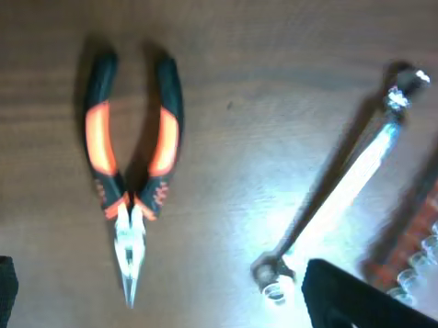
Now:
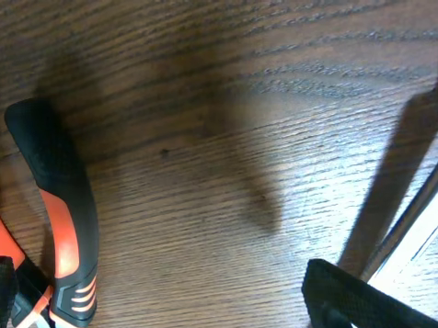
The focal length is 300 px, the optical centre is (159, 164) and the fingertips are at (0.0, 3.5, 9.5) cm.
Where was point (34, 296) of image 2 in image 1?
[122, 189]
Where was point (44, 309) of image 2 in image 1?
[127, 199]
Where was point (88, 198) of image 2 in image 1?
[182, 128]
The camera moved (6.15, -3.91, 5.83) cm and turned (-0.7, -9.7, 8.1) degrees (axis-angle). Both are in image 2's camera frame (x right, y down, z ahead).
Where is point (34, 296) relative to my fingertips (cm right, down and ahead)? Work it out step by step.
In image 1: (122, 189)
Lens distortion: small
Corrected for the turn = (122, 189) rotated by (0.7, 9.7, -8.1) degrees = (176, 187)
Parallax in x = 176 - 34 = 142 px
Pixels from centre = 176 - 159 = 17 px
Depth = (focal length × move right - pixels from centre × move ahead) / parallax = (300 × 6.15 - 17 × 5.83) / 142 = (1845 - 99.11) / 142 = 1745.89 / 142 = 12.3 cm
Right of the camera = (x - centre x) × depth / focal length = (34 - 159) × 12.3 / 300 = -5.1 cm
Down from the camera = (y - centre y) × depth / focal length = (296 - 164) × 12.3 / 300 = 5.4 cm
Offset = (right, down, depth) - fingertips = (-5.1, 5.4, 12.3) - (0.0, 3.5, 9.5) = (-5.1, 1.9, 2.8) cm
Between the fingers? no
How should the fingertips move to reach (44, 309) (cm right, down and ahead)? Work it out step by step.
In image 1: (127, 199)
Lens distortion: small
Corrected for the turn = (127, 199) rotated by (0.7, 9.7, -8.1) degrees = (183, 196)
Parallax in x = 183 - 44 = 139 px
Pixels from centre = 183 - 159 = 24 px
Depth = (focal length × move right - pixels from centre × move ahead) / parallax = (300 × 6.15 - 24 × 5.83) / 139 = (1845 - 139.92) / 139 = 1705.08 / 139 = 12.3 cm
Right of the camera = (x - centre x) × depth / focal length = (44 - 159) × 12.3 / 300 = -4.7 cm
Down from the camera = (y - centre y) × depth / focal length = (309 - 164) × 12.3 / 300 = 5.9 cm
Offset = (right, down, depth) - fingertips = (-4.7, 5.9, 12.3) - (0.0, 3.5, 9.5) = (-4.7, 2.4, 2.8) cm
Between the fingers? no
